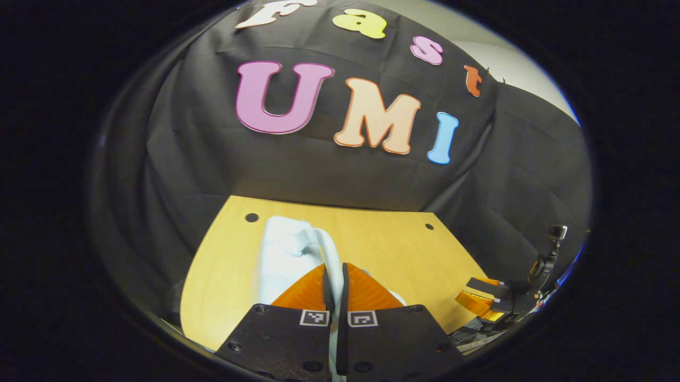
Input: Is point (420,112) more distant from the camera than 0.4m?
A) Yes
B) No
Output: A
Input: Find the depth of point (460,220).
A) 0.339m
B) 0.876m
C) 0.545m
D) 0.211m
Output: B
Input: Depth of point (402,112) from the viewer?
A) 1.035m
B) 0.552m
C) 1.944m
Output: B
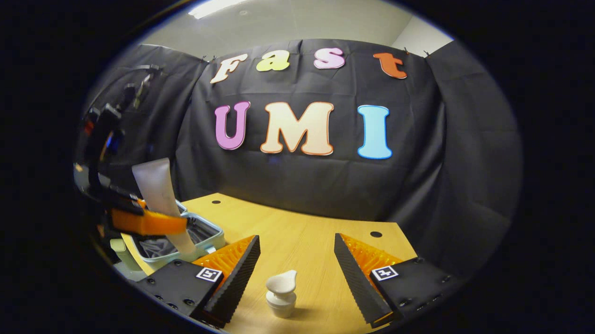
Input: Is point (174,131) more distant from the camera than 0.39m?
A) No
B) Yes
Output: B
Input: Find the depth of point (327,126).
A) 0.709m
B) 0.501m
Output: A
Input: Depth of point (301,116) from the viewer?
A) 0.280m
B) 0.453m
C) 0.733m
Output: C
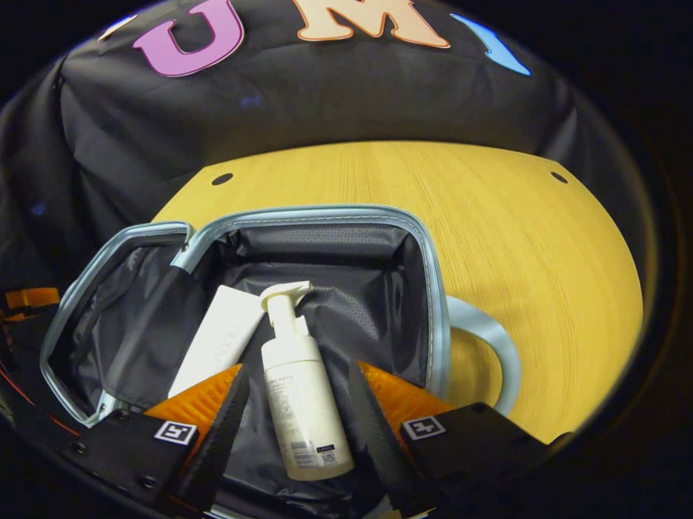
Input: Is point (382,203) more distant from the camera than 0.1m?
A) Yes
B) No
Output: A
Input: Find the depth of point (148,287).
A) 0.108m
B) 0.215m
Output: B
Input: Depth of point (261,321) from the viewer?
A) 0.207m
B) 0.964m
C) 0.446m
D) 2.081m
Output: A
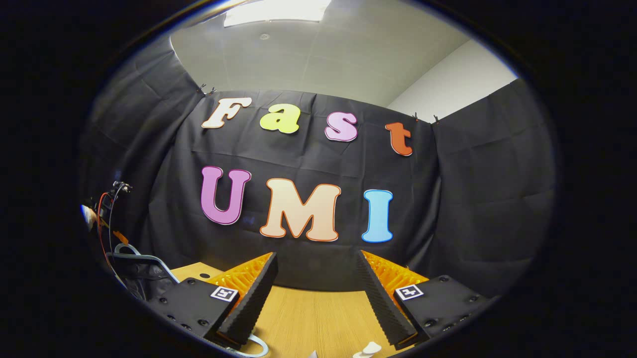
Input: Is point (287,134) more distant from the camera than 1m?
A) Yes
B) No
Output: B
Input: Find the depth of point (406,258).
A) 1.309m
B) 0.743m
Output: B
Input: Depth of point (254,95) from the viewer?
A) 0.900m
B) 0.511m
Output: A
